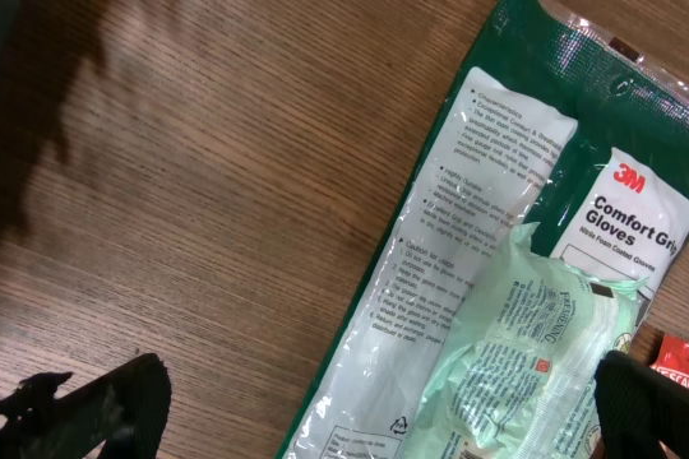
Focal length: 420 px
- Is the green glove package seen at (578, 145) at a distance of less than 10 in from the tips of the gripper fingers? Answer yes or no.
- Yes
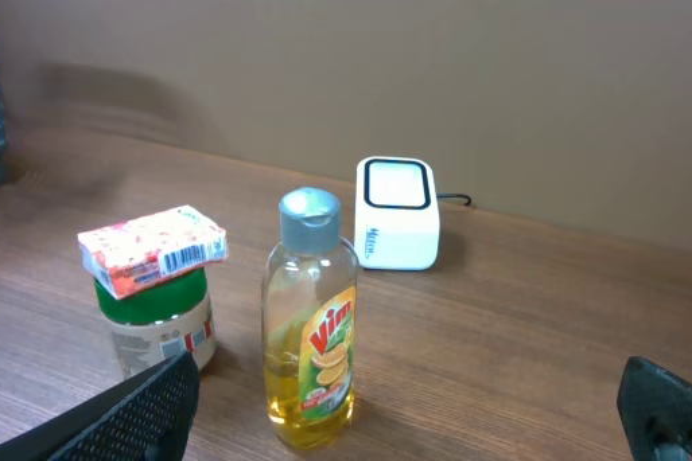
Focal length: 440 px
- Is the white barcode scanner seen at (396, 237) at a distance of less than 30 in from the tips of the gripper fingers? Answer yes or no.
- Yes
